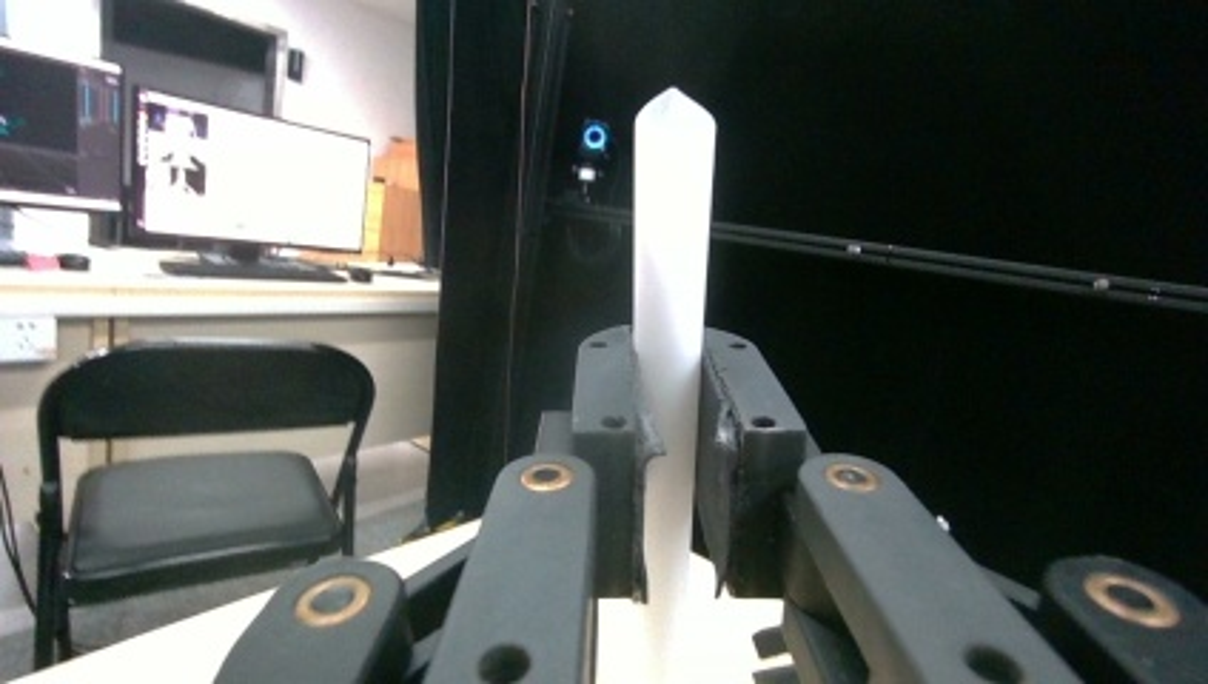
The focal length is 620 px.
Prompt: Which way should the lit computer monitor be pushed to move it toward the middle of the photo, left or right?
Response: right

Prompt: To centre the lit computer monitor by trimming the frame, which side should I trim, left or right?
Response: right

